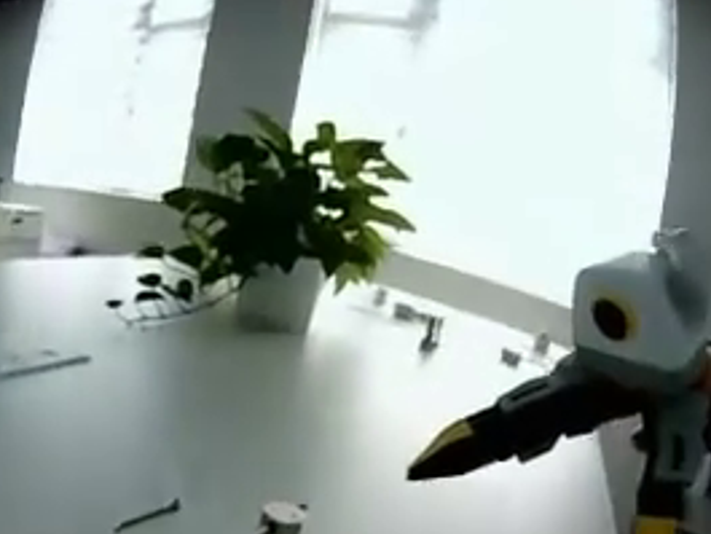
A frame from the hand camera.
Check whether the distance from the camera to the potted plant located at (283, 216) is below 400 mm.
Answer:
Nope.
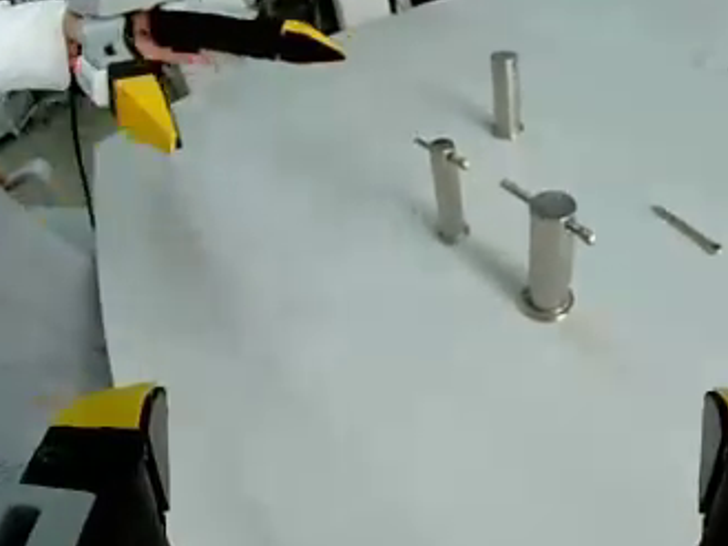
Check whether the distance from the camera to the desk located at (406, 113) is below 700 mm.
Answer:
Yep.
